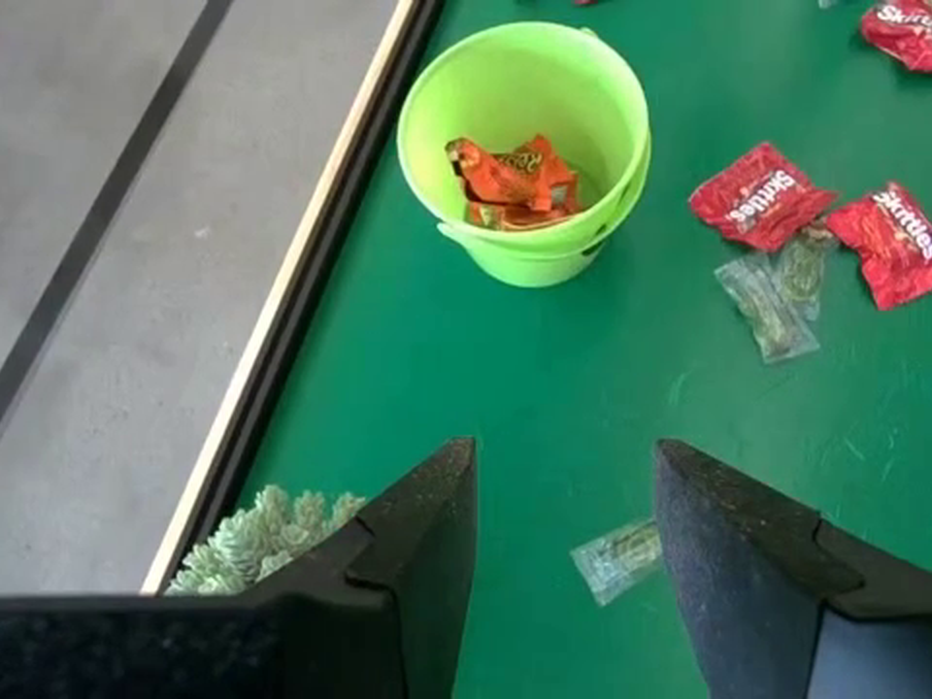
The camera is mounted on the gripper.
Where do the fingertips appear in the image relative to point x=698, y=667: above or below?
Above.
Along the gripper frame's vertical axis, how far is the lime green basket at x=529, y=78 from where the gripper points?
Up: 8.6 centimetres.
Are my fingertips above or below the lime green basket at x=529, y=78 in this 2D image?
Below.
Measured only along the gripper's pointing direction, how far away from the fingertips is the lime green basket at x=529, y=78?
35.9 centimetres.
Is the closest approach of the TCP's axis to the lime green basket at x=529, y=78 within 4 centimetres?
No.
